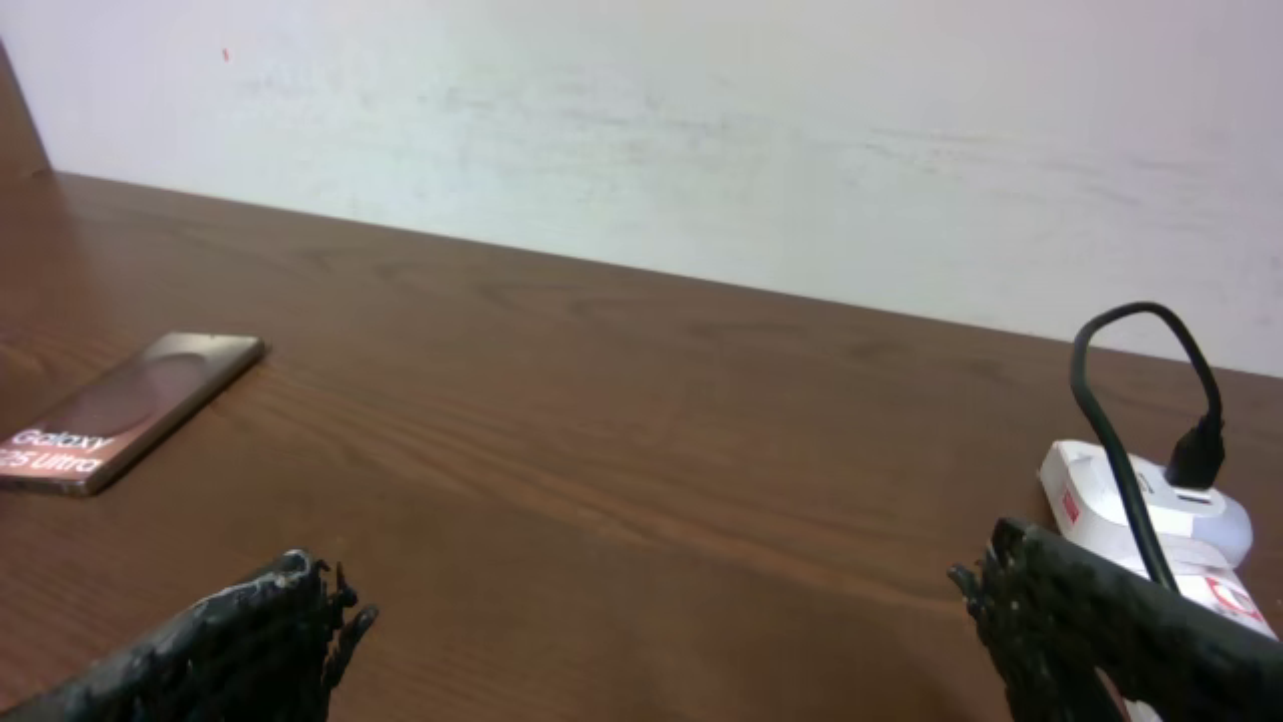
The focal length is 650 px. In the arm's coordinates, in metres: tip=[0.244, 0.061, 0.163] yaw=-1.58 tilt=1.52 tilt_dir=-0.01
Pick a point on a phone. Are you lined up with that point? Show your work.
Phone: at (69, 454)
Where the gripper would land if lowered vertically: below the picture
Offset right in the picture ~ -0.302 m
Offset up in the picture ~ 0.216 m
Picture right, in the arm's axes = (cos(yaw), sin(yaw)) = (cos(-1.58), sin(-1.58)) = (-0.009, -1.000)
Picture up, in the arm's axes = (-sin(yaw), cos(yaw)) = (1.000, -0.009)
Move = offset right * picture right + offset up * picture up = -0.302 * (-0.009, -1.000) + 0.216 * (1.000, -0.009) = (0.219, 0.300) m
Target = tip + move = (0.244, 0.061) + (0.219, 0.300) = (0.463, 0.361) m
Distance to move = sqrt(0.219**2 + 0.300**2) = 0.371 m
Lined up (within 0.02 m)? 0.371 >= 0.02, so no
